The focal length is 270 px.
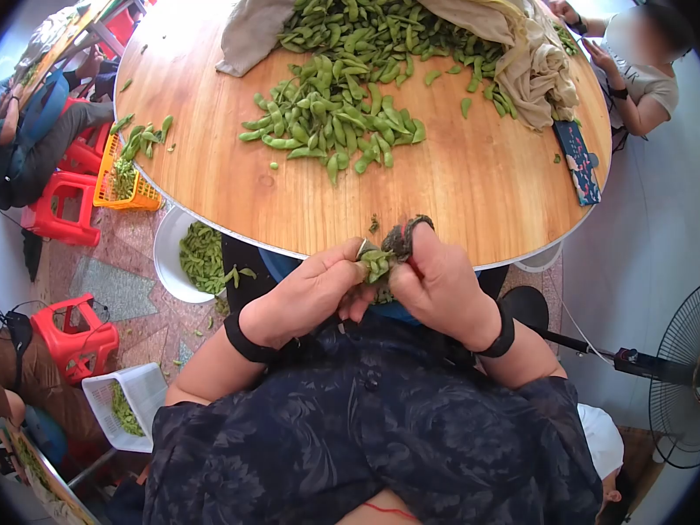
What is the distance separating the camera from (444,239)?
297 millimetres

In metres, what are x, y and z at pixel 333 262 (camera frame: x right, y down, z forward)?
(-0.014, 0.000, 0.231)

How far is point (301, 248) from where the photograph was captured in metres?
0.290

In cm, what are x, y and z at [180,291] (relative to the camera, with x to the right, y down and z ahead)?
(-49.1, 8.4, 66.2)

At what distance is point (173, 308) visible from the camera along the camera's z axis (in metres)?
1.009

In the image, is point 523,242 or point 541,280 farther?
point 541,280

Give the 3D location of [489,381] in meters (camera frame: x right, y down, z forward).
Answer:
(0.174, 0.147, 0.277)

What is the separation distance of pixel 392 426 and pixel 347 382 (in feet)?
0.192

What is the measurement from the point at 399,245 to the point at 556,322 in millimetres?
1374

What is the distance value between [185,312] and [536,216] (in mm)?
1249

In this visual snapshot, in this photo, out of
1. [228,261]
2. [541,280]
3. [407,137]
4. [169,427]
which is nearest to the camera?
[169,427]

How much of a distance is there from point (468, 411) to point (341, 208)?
9.63 inches

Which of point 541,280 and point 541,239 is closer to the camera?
point 541,239

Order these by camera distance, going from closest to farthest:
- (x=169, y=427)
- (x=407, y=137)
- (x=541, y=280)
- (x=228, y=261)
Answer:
(x=169, y=427), (x=407, y=137), (x=228, y=261), (x=541, y=280)

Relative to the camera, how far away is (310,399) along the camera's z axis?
0.669 ft

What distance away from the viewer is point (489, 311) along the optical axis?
0.231 metres

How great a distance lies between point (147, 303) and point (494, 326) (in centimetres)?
135.7

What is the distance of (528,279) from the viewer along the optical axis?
1.081 meters

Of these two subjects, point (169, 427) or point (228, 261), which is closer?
point (169, 427)

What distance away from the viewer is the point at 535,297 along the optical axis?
106.9 centimetres

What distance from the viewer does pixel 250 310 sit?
0.762 feet

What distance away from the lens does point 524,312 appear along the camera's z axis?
105.8cm

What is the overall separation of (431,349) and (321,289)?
0.613 ft
